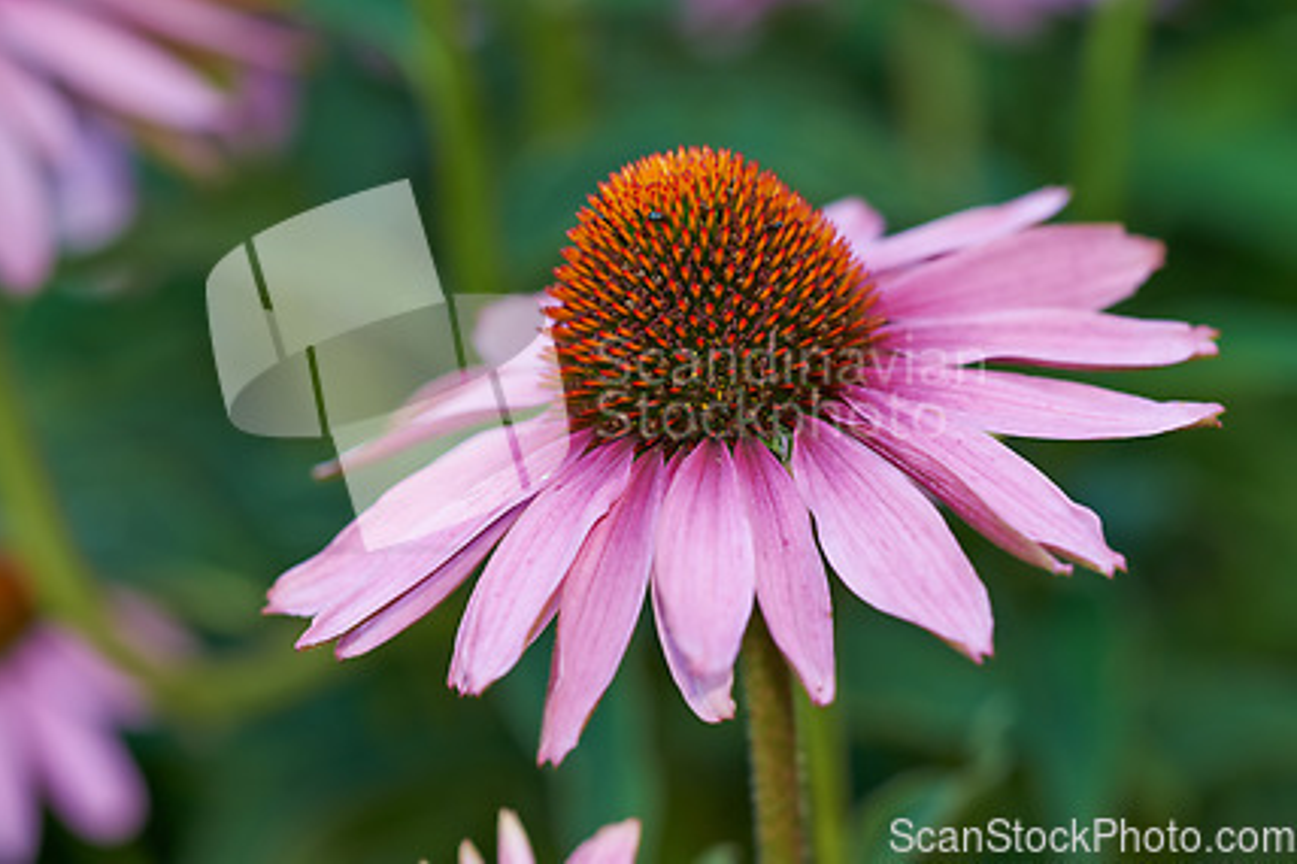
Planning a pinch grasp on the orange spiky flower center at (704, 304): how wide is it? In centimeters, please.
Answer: 3.3 cm
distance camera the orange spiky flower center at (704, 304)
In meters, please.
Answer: 0.300 m
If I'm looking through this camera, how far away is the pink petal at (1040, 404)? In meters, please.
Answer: 0.279 m
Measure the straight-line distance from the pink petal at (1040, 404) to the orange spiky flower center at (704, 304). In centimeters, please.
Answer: 3.9 cm
